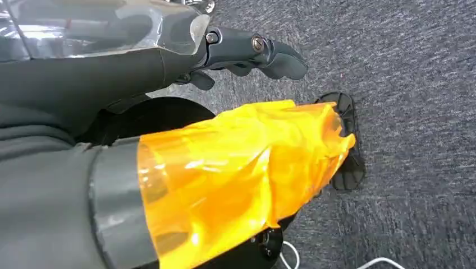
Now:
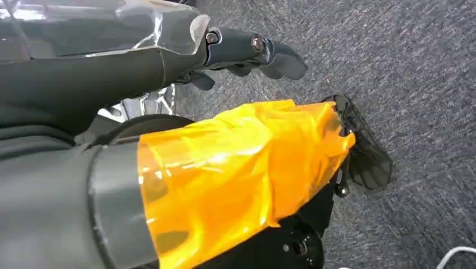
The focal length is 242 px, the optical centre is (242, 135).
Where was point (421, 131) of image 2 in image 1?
[403, 158]
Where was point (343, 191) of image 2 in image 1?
hidden
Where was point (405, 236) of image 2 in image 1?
[347, 235]
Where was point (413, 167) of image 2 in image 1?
[381, 184]
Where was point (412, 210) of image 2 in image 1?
[363, 218]
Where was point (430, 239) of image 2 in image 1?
[366, 244]
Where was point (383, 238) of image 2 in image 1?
[328, 230]
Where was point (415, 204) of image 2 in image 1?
[367, 214]
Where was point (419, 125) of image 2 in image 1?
[404, 151]
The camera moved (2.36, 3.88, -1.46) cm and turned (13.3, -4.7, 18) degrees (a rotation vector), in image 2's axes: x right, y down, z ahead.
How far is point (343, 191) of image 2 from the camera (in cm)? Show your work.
Same point in image 1: hidden, so can't triangulate
Estimated depth ≈ 31.8 cm
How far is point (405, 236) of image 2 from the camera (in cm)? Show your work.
Same point in image 1: (347, 235)
Lens distortion: small
With the camera's turn undone = (347, 235) rotated by (-13.3, 4.7, -18) degrees = (426, 265)
Parallax in y = 265 − 236 = 29 px
Pixels from centre = 265 − 135 = 130 px
Depth = (focal length × move down − pixels from centre × move ahead) ÷ parallax = (242 × 3.88 − 130 × (-1.46)) ÷ 29 = (938.96 − (-189.8)) ÷ 29 = 1128.76 ÷ 29 = 38.9 cm
